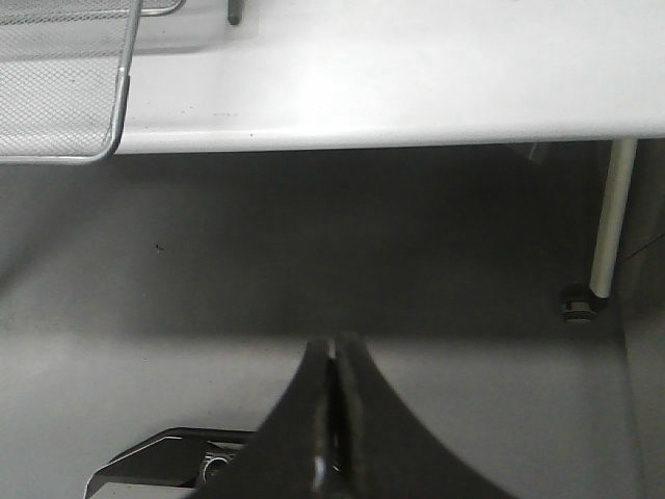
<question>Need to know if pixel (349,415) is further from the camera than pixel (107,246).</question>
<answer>No.</answer>
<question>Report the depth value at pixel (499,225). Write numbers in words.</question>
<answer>One hundred thirteen centimetres.</answer>
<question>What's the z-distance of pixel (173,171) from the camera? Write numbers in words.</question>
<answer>One hundred twenty-eight centimetres.</answer>
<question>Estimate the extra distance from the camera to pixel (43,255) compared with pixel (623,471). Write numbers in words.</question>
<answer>Thirty-two centimetres.</answer>
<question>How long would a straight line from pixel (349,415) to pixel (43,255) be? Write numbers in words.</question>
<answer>One hundred thirty-nine centimetres.</answer>
